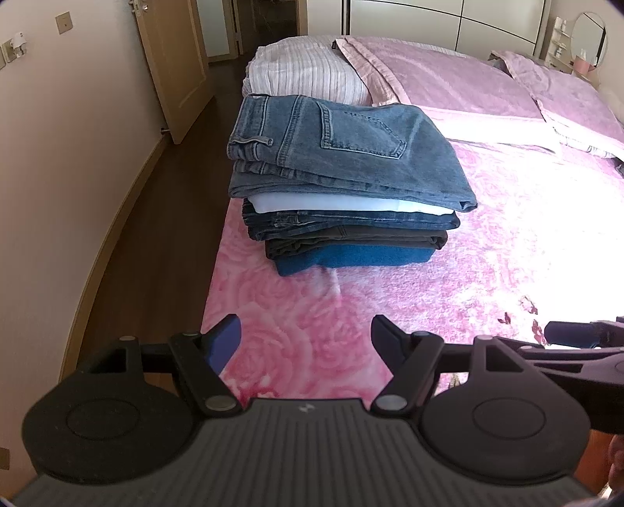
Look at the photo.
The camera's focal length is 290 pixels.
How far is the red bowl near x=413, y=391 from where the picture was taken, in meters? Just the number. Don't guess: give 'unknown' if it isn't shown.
unknown
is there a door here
yes
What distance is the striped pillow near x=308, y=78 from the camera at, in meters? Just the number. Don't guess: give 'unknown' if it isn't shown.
0.694
